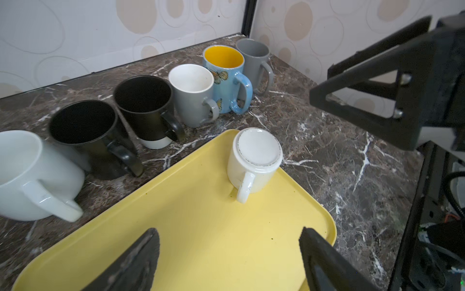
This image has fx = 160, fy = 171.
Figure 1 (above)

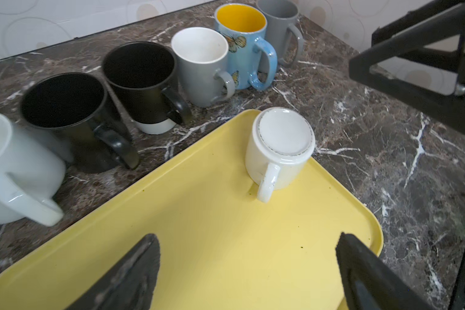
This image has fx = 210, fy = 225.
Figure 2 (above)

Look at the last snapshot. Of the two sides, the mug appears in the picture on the left.
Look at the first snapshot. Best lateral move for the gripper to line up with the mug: left.
